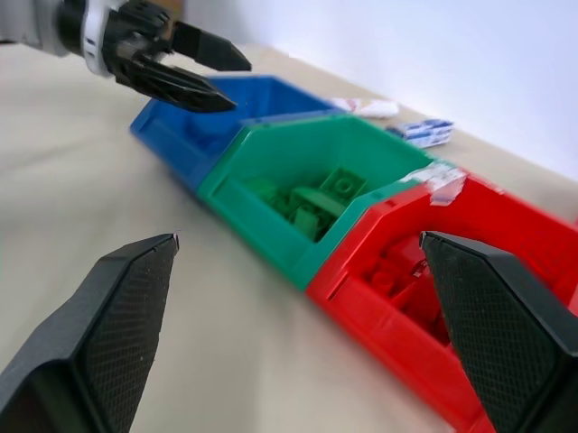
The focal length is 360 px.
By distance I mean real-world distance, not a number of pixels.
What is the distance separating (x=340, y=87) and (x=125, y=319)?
2.484ft

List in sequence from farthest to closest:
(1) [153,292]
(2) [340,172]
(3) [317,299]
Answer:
(2) [340,172] > (3) [317,299] > (1) [153,292]

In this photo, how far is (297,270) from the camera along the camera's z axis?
8.89 inches

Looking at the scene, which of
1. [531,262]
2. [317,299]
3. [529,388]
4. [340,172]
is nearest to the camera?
[529,388]

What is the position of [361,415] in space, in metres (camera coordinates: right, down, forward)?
(0.040, 0.103, 0.182)

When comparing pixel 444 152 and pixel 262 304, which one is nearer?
pixel 262 304

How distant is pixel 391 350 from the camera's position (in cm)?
19.6

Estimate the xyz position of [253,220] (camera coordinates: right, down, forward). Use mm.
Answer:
(-22, 3, 250)

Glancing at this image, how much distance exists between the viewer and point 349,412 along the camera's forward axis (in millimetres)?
182

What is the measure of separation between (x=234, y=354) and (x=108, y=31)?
0.234m

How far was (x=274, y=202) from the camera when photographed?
0.950ft

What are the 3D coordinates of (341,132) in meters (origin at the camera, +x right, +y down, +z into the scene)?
(0.057, -0.083, 0.354)

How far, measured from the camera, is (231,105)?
0.263 metres

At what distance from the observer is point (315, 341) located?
8.42 inches

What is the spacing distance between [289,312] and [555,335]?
0.596 ft

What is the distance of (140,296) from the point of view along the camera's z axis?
0.074 meters

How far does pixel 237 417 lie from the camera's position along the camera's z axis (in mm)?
173

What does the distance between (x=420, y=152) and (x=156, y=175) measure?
239 mm

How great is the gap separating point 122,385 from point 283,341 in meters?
0.154

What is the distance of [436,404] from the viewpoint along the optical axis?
0.595ft

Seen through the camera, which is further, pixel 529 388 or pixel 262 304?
pixel 262 304

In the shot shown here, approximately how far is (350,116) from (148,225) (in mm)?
214

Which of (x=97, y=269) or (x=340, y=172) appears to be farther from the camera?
(x=340, y=172)
